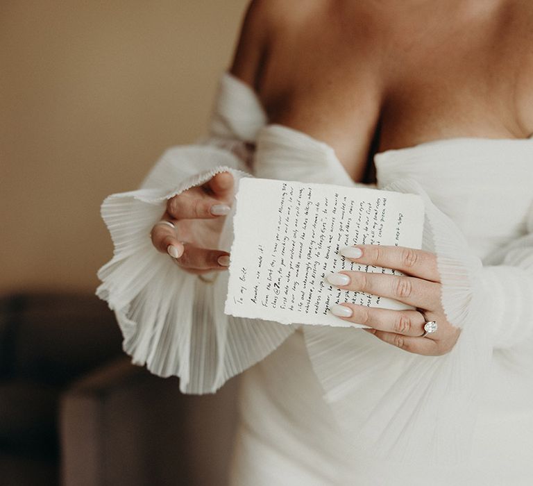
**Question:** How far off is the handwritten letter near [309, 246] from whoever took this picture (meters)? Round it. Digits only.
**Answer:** 0.78

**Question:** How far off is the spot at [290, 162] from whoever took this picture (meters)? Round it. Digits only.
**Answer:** 0.96

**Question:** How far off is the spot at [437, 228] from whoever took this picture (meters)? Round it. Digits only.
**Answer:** 0.81

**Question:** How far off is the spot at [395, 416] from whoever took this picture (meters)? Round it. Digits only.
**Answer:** 0.86

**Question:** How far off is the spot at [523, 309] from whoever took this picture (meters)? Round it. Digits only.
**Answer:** 0.82

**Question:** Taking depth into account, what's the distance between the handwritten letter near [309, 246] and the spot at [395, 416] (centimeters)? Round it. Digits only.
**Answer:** 20

